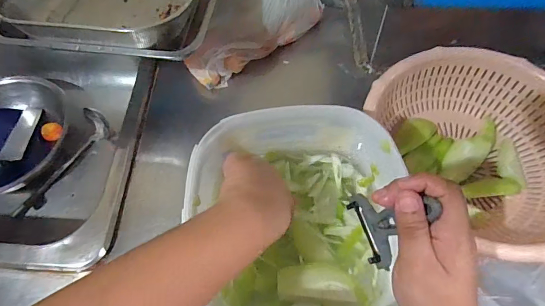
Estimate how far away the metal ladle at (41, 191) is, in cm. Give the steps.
Endpoints: (96, 110), (21, 218)
Physical span ~ 26.7 cm
Span in pixels = sqrt((96 - 21)**2 + (218 - 110)**2) = 131 px
Focal length ~ 370 px
Distance from the camera = focal length * physical span / span in pixels = 370 * 26.7 / 131 = 75.4 cm
